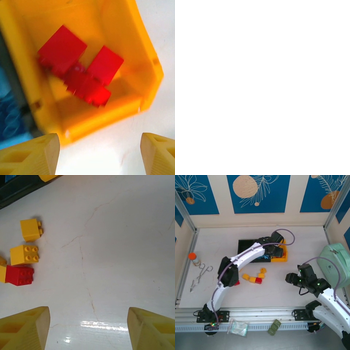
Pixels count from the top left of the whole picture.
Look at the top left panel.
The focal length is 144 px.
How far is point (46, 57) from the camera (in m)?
0.14
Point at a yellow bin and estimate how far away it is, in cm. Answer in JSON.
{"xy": [146, 54], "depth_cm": 13.7}
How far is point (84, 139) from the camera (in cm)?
19.8
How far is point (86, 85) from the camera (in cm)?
16.1
